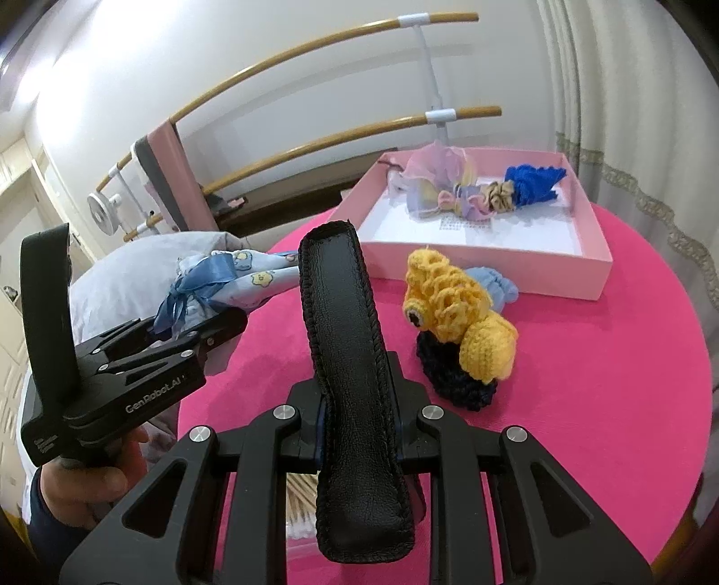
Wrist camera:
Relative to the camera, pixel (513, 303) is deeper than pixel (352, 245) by 0.09 meters.
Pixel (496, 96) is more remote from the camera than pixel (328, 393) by 1.01 meters.
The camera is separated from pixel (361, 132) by 1.06 meters.
